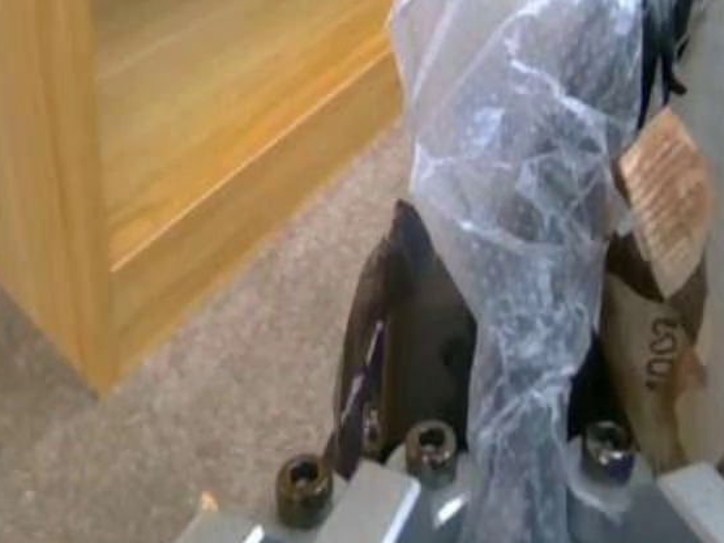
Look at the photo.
Determine the additional camera distance of pixel 262,108 over pixel 655,366.
[1] 22.9 cm
[2] 49.5 cm
[2] 49.5 cm
Let me know the depth of pixel 375,115.
[1] 27.5 cm
[2] 44.2 cm
[3] 71.1 cm
[4] 17.1 cm
[3] 71.1 cm
Could you tell me how far apart pixel 390,445 and pixel 655,366 really are?
[1] 5.5 cm
[2] 11.5 cm
[3] 16.7 cm
[4] 8.0 cm
[1] 5.5 cm
